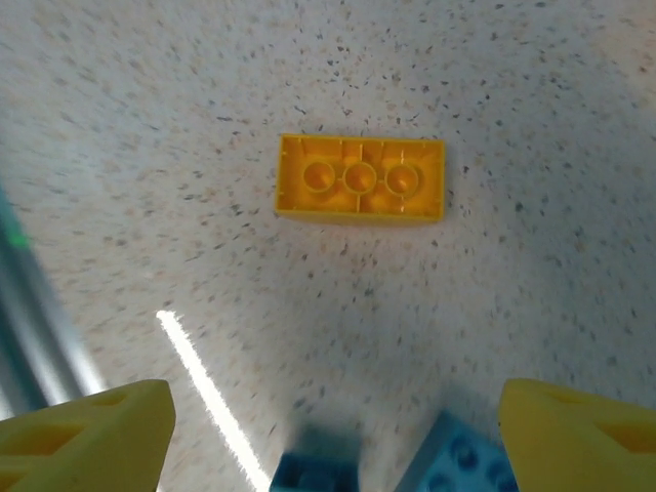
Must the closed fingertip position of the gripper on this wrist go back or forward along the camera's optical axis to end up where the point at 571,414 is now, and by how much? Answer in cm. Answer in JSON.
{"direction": "back", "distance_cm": 2.2}

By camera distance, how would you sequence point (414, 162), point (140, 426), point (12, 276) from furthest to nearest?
point (12, 276) → point (414, 162) → point (140, 426)

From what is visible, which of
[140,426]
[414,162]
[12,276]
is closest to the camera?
[140,426]

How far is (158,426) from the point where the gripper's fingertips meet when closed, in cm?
3.9

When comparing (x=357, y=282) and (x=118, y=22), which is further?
(x=118, y=22)

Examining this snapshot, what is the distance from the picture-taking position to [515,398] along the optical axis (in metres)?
0.086

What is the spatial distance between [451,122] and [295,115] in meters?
0.070

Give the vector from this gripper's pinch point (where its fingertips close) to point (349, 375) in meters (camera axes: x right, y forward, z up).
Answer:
(0.007, 0.073, -0.017)

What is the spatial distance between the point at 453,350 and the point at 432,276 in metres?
0.032

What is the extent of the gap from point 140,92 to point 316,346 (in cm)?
14.2

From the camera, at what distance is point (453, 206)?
0.568ft

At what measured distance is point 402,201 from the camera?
15.6 cm

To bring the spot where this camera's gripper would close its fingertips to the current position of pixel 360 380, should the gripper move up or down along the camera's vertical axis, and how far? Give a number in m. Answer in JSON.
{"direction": "down", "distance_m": 0.019}

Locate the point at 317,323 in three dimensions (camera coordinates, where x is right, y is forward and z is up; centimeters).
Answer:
(-0.5, 16.9, -3.1)

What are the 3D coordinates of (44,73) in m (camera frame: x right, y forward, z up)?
(-0.136, 0.189, 0.084)

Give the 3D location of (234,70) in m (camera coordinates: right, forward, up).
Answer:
(-0.044, 0.185, 0.084)

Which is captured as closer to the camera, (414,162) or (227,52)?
(414,162)

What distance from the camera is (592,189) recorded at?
0.172 metres

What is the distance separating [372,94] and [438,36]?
0.042 meters

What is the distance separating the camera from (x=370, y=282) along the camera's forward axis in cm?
17.0

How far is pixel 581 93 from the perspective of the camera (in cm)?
17.7

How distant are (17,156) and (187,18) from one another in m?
0.102

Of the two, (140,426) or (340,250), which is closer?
(140,426)

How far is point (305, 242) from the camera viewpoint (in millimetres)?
174

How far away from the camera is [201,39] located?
18.8cm

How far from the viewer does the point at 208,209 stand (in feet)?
0.582
